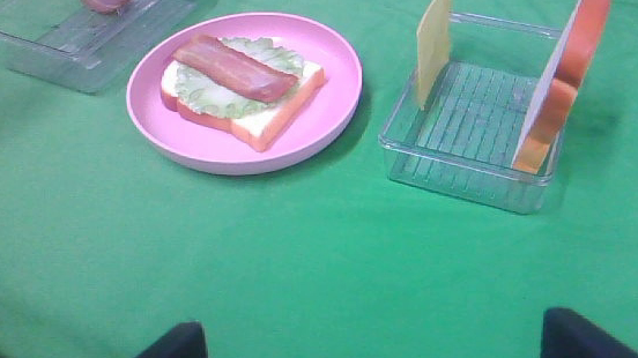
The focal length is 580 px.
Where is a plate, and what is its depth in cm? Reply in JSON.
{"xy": [201, 148], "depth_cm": 49.9}
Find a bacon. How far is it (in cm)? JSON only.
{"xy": [232, 69], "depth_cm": 51.4}
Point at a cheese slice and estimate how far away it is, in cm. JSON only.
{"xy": [432, 30], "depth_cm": 50.8}
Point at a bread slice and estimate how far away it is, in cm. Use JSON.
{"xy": [258, 128], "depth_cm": 48.6}
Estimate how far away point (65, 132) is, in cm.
52.0
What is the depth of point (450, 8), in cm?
53.9
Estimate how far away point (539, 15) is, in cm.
63.7
